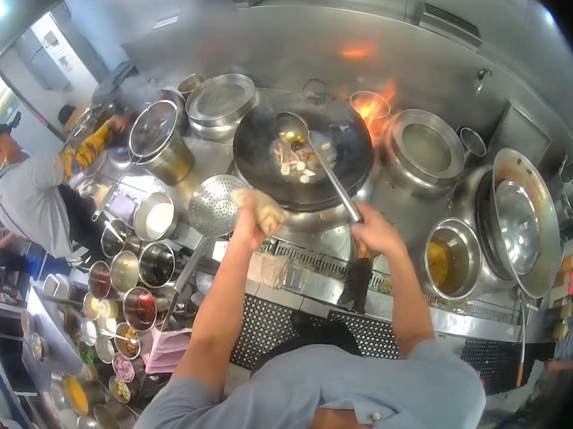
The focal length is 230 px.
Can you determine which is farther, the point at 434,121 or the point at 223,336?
the point at 434,121

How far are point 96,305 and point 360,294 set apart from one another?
0.986 m

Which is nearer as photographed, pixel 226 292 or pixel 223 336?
pixel 223 336

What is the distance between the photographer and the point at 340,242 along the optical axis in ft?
2.467

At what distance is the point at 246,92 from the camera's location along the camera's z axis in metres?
0.886

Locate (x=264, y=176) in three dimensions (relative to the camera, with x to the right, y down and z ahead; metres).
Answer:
(-0.070, -0.124, 0.738)

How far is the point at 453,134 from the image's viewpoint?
2.226ft

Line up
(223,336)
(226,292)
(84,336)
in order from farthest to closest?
(84,336) > (226,292) > (223,336)

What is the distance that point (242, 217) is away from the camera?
0.494 metres

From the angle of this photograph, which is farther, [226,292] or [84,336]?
[84,336]

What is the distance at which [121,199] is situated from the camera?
782mm

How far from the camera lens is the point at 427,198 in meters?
0.748

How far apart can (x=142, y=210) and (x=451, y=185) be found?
1.192 metres

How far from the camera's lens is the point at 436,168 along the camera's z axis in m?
0.704

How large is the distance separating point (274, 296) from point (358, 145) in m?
1.049

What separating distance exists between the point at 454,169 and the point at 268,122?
73.5cm

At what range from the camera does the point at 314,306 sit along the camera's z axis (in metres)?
1.312

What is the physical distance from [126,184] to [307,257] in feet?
3.145

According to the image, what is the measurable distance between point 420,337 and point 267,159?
679 millimetres

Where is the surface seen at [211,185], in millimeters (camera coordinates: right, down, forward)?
(-274, -106, 798)

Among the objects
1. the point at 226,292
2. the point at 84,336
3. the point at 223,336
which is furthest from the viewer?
the point at 84,336

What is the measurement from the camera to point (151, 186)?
2.886 ft

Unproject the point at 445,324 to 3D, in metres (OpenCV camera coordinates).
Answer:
(0.548, 0.363, 0.561)
